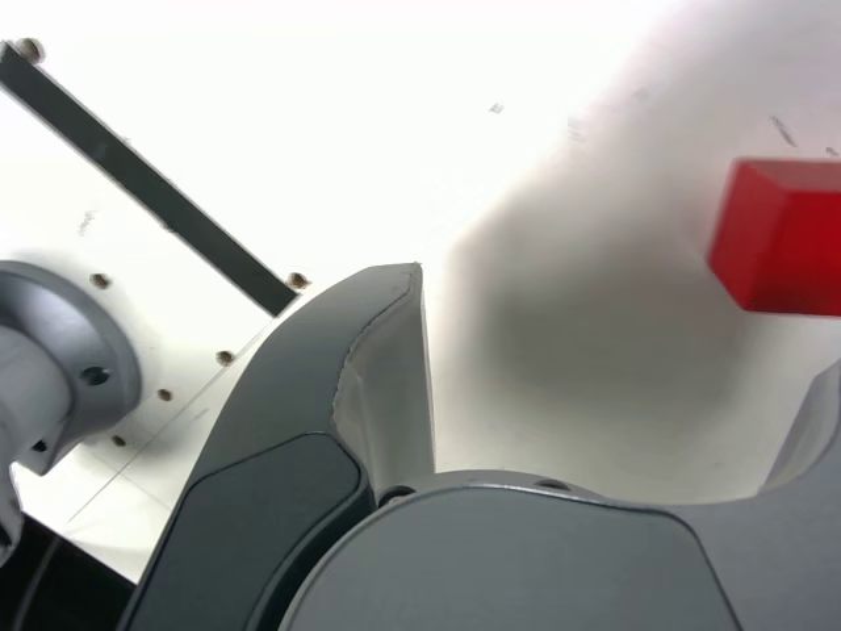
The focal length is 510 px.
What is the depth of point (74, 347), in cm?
25.2
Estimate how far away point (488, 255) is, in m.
0.209
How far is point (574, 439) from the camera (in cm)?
24.8
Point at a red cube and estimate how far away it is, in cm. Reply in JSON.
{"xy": [783, 237], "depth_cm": 14.8}
